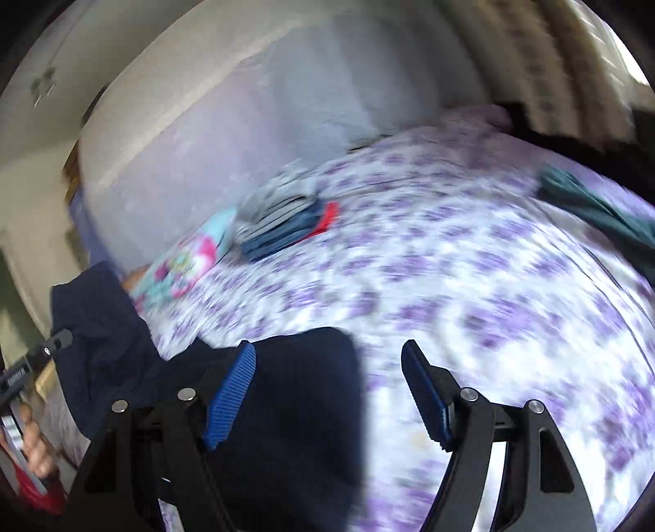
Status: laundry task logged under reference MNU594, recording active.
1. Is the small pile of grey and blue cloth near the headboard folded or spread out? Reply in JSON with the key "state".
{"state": "folded"}
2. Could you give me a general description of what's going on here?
A bed with white and purple floral bedding has several pieces of cloth lying on it, some in a small stack. A black gripper holds a dark piece of fabric in the foreground, and a second gripper is at the right. Part of a person's hand can be seen at the left edge.
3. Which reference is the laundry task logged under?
Reference MNU594
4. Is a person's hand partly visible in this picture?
Yes, part of a hand shows at the left edge.
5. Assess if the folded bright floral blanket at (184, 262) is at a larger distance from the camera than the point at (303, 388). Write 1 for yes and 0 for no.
1
